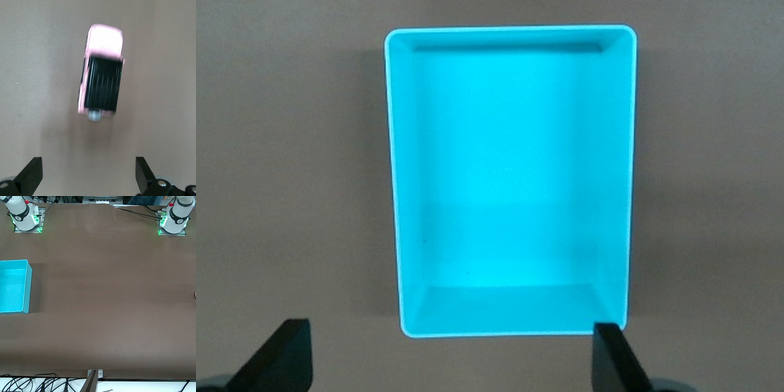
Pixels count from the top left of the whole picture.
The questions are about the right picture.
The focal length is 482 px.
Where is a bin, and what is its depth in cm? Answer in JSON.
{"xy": [510, 183], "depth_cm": 57.4}
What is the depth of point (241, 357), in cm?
61.6
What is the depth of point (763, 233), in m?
0.588
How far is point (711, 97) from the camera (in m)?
0.562
